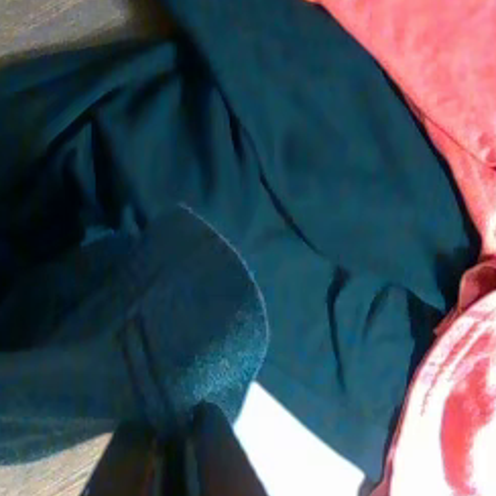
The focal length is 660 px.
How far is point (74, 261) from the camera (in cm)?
28.7
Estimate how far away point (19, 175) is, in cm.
29.1
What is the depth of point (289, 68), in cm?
30.8
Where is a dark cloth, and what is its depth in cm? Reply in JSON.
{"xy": [246, 122], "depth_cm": 31.0}
